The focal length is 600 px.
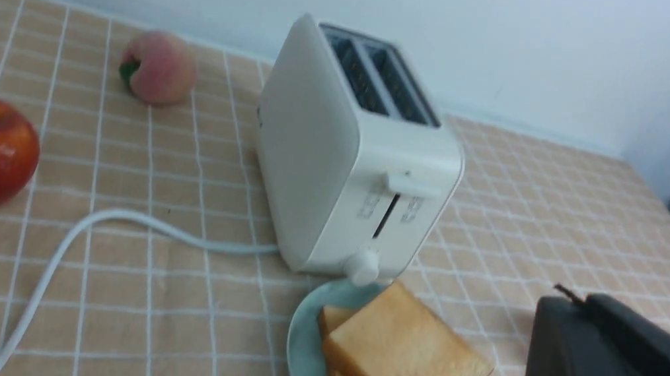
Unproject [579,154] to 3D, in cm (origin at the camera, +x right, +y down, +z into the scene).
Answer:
(44.2, -6.0, 107.6)

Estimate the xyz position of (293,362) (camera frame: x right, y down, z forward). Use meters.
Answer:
(-0.033, 0.138, 0.473)

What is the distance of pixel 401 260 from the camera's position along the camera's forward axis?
21.75 inches

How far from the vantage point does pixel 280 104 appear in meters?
0.576

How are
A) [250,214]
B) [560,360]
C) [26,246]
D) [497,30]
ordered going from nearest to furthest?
[560,360] < [26,246] < [250,214] < [497,30]

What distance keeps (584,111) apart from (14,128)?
913mm

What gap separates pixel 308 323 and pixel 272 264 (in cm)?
7.1

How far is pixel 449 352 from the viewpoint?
50.3 centimetres

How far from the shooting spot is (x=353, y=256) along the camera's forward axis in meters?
0.531

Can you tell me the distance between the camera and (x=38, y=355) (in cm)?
39.8

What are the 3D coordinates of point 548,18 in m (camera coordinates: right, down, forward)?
(0.324, -0.259, 0.906)

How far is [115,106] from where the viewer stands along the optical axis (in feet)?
1.993

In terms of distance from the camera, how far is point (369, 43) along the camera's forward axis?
1.905ft

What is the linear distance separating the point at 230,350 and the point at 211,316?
1.30 inches

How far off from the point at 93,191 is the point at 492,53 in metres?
0.646

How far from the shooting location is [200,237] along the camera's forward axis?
53.1 cm

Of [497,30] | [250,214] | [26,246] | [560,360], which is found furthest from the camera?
[497,30]

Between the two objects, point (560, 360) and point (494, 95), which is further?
point (494, 95)

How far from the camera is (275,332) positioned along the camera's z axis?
0.491m

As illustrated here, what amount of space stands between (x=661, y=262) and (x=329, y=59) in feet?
2.177

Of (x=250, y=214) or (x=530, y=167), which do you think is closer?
(x=250, y=214)

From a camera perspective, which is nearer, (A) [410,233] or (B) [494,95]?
(A) [410,233]

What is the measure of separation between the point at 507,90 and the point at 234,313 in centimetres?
66.7
